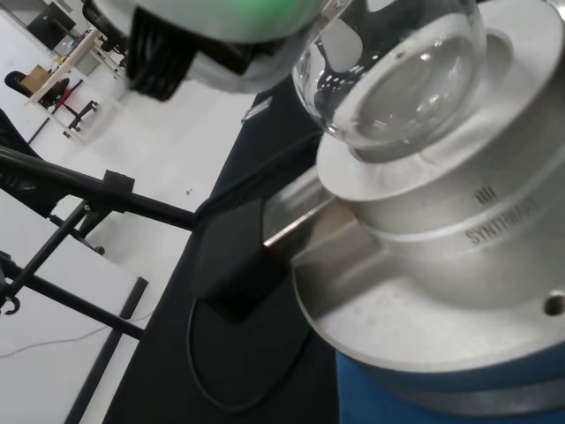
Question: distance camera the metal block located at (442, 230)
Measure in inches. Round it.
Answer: It's roughly 5in from the lens.

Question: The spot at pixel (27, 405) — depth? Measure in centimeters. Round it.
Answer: I'd estimate 164cm.

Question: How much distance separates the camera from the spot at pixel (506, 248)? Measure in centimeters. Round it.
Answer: Somewhere near 13cm.

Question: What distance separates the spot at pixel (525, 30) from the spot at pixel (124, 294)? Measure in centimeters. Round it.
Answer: 216cm or so.

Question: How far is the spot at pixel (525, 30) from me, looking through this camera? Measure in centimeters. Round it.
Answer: That's 14cm.

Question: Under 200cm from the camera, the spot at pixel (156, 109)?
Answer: No.

